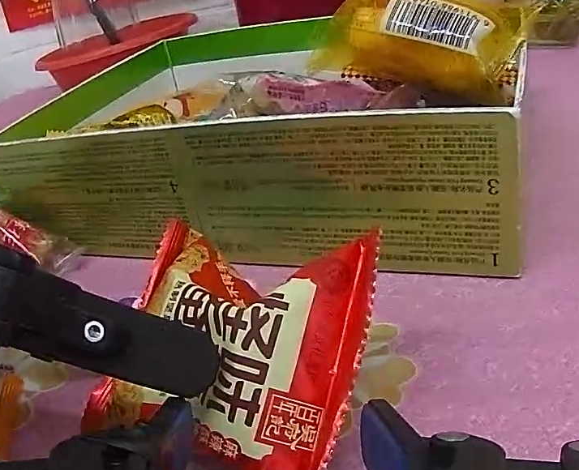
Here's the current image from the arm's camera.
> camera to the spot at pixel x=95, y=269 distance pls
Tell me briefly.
About 29.7 cm.
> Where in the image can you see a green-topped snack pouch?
I can't see the green-topped snack pouch here.
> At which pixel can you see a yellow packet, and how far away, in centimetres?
x=431, y=35, 25.7 cm
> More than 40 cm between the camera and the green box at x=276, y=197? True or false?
False.
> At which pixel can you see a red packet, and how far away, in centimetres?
x=276, y=351, 14.9 cm
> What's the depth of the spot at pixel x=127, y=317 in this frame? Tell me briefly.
Estimated at 13.3 cm.
